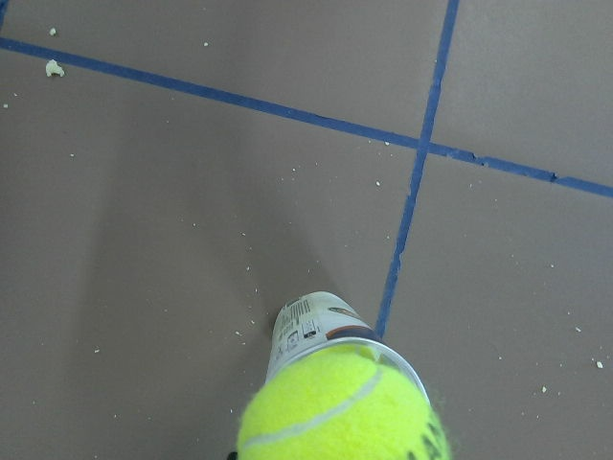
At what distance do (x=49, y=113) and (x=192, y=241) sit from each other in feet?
0.57

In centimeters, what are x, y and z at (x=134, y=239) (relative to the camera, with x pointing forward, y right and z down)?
(40.0, -15.5, 0.6)

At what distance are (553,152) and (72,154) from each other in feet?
1.45

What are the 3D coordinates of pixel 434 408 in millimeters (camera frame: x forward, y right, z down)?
(409, 117, 163)

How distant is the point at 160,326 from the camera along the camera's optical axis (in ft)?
1.31

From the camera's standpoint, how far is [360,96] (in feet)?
1.34

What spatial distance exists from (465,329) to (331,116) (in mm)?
231

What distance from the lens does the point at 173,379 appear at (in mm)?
400

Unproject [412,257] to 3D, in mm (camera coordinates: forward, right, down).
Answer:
(408, 97, 23)

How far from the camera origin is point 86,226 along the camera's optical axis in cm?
39.9

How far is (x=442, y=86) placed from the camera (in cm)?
41.1

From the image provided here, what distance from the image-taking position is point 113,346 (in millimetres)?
399

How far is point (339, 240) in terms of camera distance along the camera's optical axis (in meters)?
0.41

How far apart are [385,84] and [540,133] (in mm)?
152

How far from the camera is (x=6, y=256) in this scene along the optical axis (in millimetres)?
396

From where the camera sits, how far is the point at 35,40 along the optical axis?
15.75 inches

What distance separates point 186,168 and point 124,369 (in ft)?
0.62

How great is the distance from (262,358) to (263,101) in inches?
9.23
